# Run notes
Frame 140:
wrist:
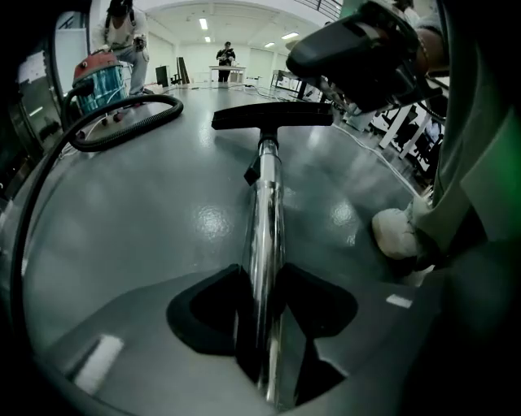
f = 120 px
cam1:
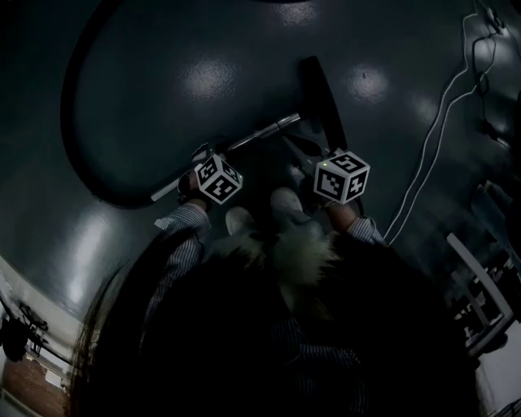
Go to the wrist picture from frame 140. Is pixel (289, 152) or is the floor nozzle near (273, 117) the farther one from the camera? Pixel (289, 152).
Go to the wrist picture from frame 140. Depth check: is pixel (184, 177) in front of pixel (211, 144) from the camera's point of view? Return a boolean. True
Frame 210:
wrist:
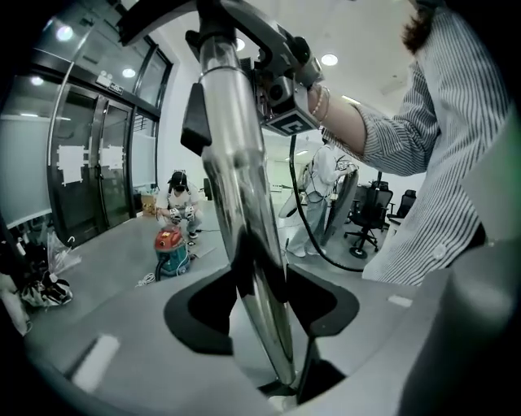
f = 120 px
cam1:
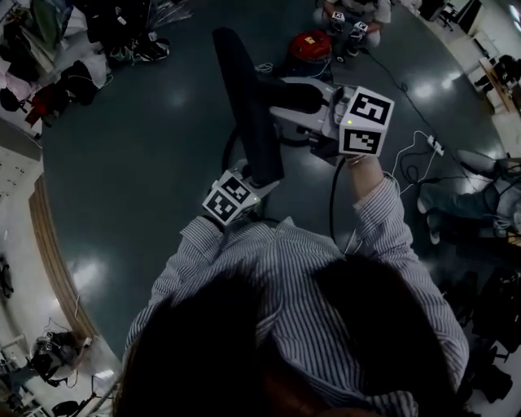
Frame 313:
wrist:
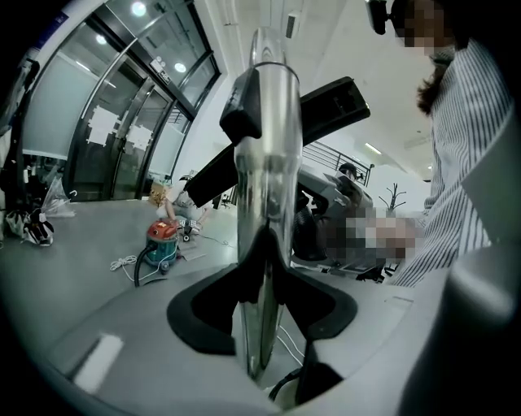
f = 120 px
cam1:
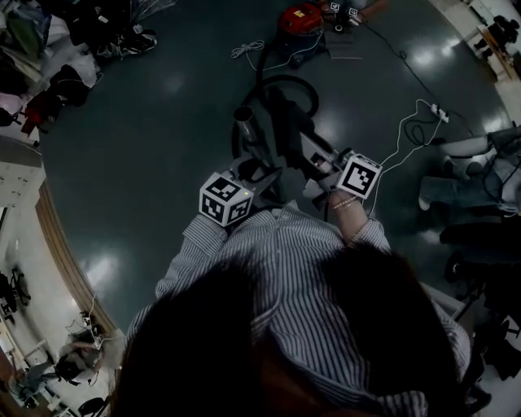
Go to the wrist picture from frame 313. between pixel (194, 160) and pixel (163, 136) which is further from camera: Pixel (194, 160).
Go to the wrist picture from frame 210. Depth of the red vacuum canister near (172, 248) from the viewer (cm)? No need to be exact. Approx. 91cm.
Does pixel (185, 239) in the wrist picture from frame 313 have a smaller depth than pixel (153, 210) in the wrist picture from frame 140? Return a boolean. False
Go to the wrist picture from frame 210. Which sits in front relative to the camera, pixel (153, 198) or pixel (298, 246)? Pixel (298, 246).
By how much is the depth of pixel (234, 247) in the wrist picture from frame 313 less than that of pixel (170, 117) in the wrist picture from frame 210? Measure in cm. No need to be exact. 43cm.
